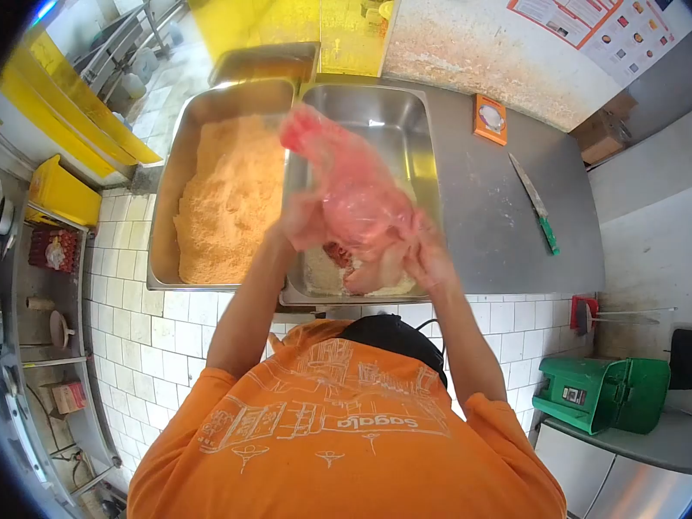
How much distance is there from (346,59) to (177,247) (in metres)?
0.723

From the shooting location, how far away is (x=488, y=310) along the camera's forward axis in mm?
1400

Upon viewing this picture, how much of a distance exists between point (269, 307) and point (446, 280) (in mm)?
258

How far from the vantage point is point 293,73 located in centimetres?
65.3

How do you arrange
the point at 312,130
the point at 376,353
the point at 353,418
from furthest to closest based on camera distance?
the point at 376,353, the point at 312,130, the point at 353,418

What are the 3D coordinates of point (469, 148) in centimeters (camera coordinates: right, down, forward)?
(36.9, -34.0, 69.3)

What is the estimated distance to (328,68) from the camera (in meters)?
0.700

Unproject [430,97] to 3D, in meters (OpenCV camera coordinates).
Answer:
(0.274, -0.545, 0.739)

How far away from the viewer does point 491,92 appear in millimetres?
687

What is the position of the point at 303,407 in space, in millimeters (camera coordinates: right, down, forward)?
(-48, 162, 256)

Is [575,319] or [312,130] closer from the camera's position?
[312,130]

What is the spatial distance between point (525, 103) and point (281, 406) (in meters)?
1.118

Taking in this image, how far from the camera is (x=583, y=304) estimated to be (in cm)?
131.3

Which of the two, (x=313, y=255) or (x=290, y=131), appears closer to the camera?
(x=290, y=131)

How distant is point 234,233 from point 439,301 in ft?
1.493

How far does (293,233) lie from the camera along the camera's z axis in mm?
369

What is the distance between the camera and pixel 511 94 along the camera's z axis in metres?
0.669

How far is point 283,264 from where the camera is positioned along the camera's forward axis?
38.3 cm

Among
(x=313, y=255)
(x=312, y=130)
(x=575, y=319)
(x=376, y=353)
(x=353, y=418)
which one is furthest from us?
(x=575, y=319)

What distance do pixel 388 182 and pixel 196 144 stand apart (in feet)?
1.890

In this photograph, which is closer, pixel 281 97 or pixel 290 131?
pixel 290 131

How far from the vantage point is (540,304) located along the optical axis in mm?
1404

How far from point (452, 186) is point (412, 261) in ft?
1.376
